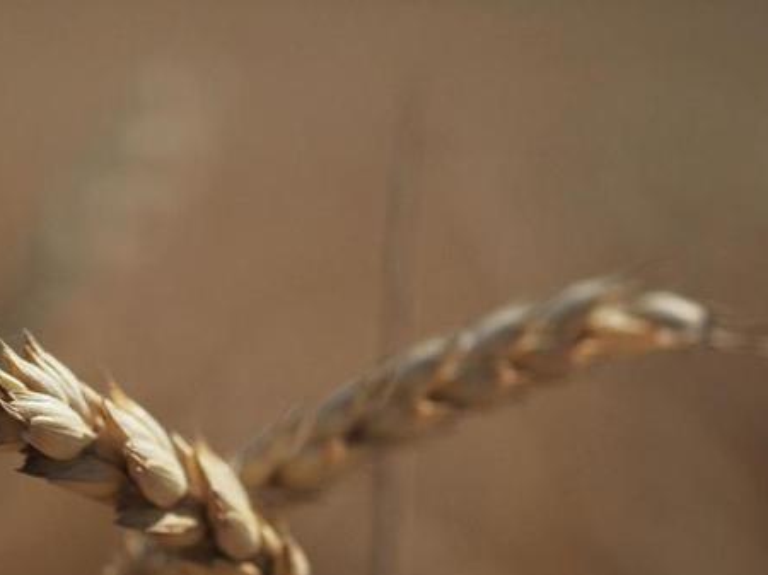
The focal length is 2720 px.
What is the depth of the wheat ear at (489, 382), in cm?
28.8
